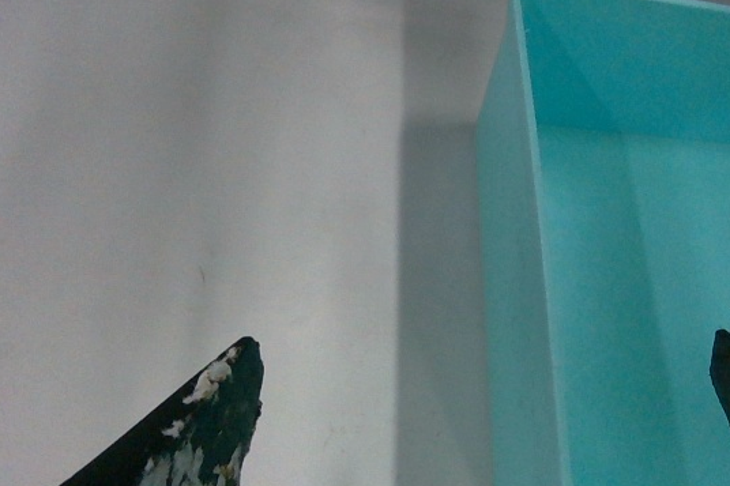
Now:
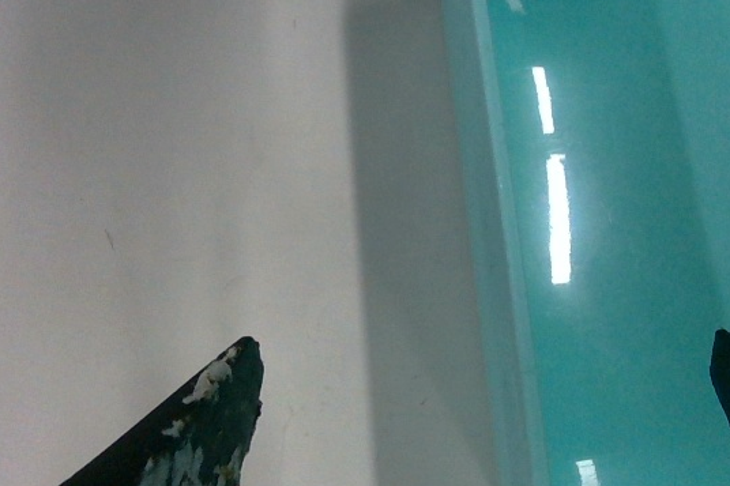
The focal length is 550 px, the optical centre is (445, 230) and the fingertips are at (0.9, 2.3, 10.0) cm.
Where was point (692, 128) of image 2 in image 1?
[651, 248]
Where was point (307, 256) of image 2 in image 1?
[356, 307]
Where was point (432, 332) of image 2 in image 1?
[450, 380]
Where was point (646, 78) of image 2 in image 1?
[618, 207]
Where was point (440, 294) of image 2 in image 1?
[459, 350]
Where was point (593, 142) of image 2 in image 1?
[579, 247]
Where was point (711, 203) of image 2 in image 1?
[664, 305]
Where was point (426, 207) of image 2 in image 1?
[453, 282]
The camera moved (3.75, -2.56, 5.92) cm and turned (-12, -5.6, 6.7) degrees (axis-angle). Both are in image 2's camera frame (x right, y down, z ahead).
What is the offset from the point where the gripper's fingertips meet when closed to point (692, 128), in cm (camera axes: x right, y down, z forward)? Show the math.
Match in image 1: (651, 248)
Lens distortion: small
Without the rotation = (651, 248) rotated by (12, 5.6, -6.7) degrees = (714, 101)
Parallax in y = 101 − 128 = -27 px
Pixels from centre = 101 − 230 = -129 px
Depth = (focal length × move down − pixels from centre × move ahead) ÷ parallax = (550 × (-2.56) − (-129) × 5.92) ÷ (-27) = (-1408 − (-763.68)) ÷ (-27) = -644.32 ÷ (-27) = 23.9 cm
Right of the camera = (x − centre x) × depth ÷ focal length = (692 − 445) × 23.9 ÷ 550 = 10.7 cm
Down from the camera = (y − centre y) × depth ÷ focal length = (128 − 230) × 23.9 ÷ 550 = -4.4 cm
From the fingertips = (right, down, depth) − fingertips = (10.7, -4.4, 23.9) − (0.9, 2.3, 10.0) = (9.8, -6.7, 13.9) cm
Between the fingers? no
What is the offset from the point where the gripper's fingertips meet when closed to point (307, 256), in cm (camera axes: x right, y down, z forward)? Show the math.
Match in image 1: (356, 307)
Lens distortion: small
Without the rotation = (356, 307) rotated by (12, 5.6, -6.7) degrees = (414, 198)
Parallax in x = 414 − 307 = 107 px
Pixels from centre = 414 − 445 = -31 px
Depth = (focal length × move right − pixels from centre × move ahead) ÷ parallax = (550 × 3.75 − (-31) × 5.92) ÷ 107 = (2062.5 − (-183.52)) ÷ 107 = 2246.02 ÷ 107 = 21.0 cm
Right of the camera = (x − centre x) × depth ÷ focal length = (307 − 445) × 21.0 ÷ 550 = -5.3 cm
Down from the camera = (y − centre y) × depth ÷ focal length = (256 − 230) × 21.0 ÷ 550 = 1.0 cm
From the fingertips = (right, down, depth) − fingertips = (-5.3, 1.0, 21.0) − (0.9, 2.3, 10.0) = (-6.2, -1.3, 11.0) cm
Between the fingers? no
